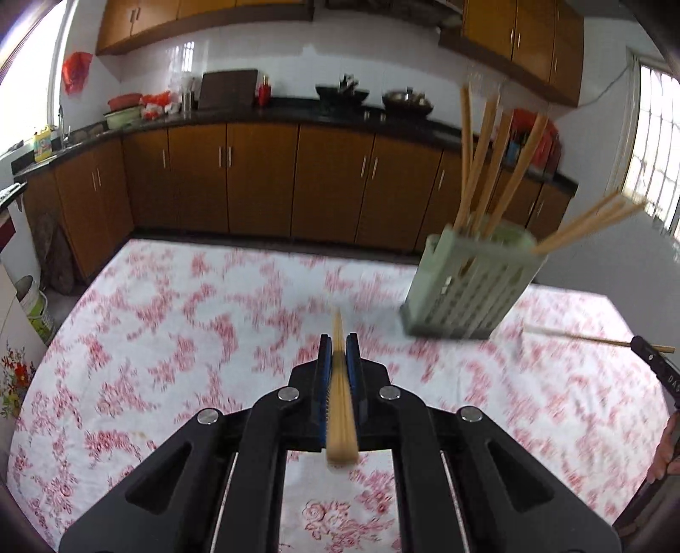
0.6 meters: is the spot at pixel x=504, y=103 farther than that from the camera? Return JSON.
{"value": true}
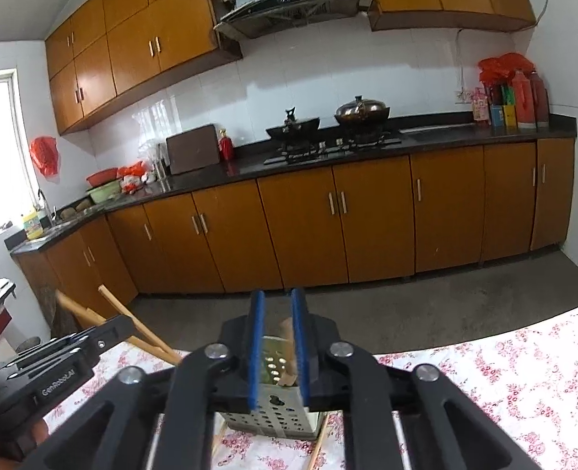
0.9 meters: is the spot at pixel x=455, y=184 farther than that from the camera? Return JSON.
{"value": true}
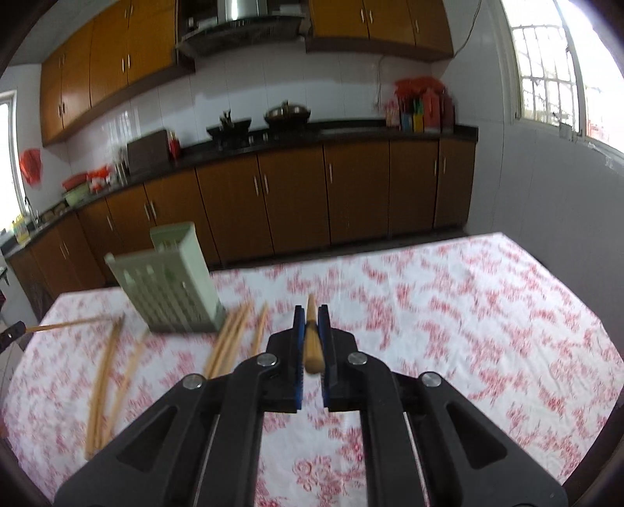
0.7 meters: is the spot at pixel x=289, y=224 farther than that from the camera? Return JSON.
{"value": true}
